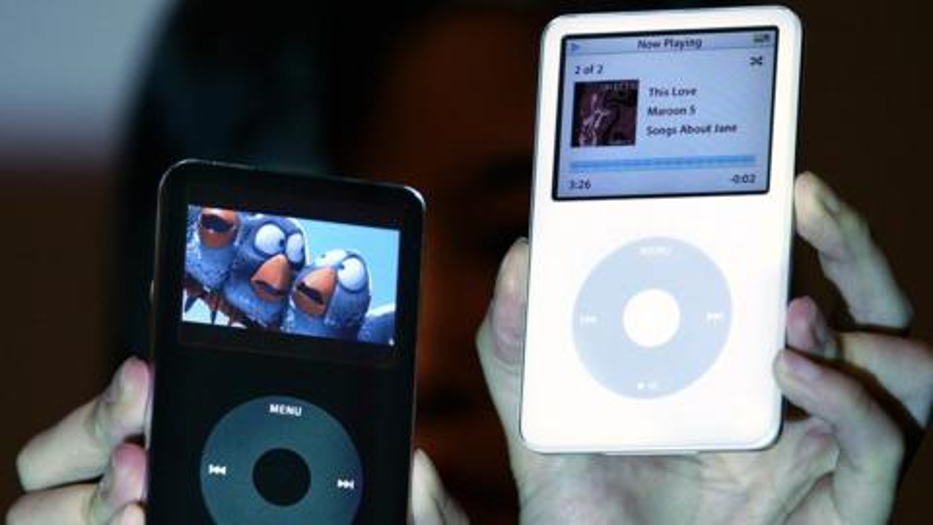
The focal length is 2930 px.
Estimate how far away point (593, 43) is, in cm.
69.7
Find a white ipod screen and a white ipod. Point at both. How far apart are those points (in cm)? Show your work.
White ipod screen: pixel (665, 113), depth ≈ 68.9 cm
White ipod: pixel (661, 230), depth ≈ 68.5 cm
Difference across the image ≈ 2.7 cm
Depth difference = 68.9 - 68.5 = 0.4 cm
Total distance = sqrt(difference across the image^2 + depth difference^2) = sqrt(2.7^2 + 0.4^2) = 2.7 cm
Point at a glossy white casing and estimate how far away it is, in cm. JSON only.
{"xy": [685, 218], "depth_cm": 68.4}
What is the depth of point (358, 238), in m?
0.675
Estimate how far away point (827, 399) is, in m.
0.662
